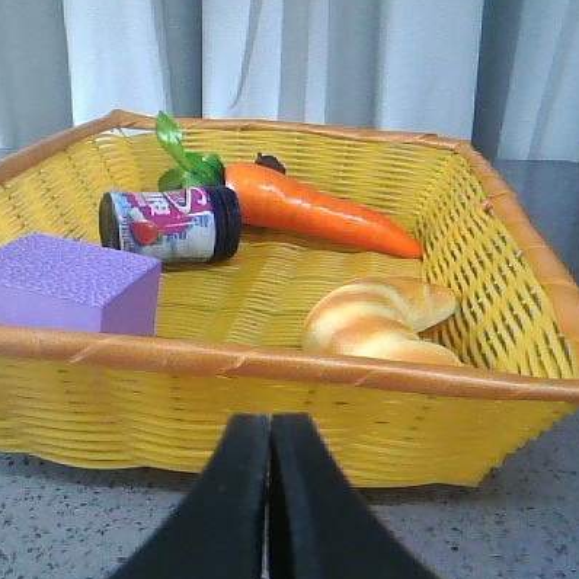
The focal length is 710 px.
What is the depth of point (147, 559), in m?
0.073
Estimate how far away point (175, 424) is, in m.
0.248
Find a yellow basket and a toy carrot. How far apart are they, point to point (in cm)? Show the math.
Yellow basket: pixel (77, 399), depth ~ 24.2 cm
Toy carrot: pixel (275, 200), depth ~ 46.7 cm
Gap in the image plane ~ 11.8 cm
Depth gap = 46.7 - 24.2 = 22.5 cm
Straight-line distance = sqrt(gap in the image plane**2 + depth gap**2) = sqrt(11.8**2 + 22.5**2) = 25.4 cm
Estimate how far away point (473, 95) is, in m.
0.711
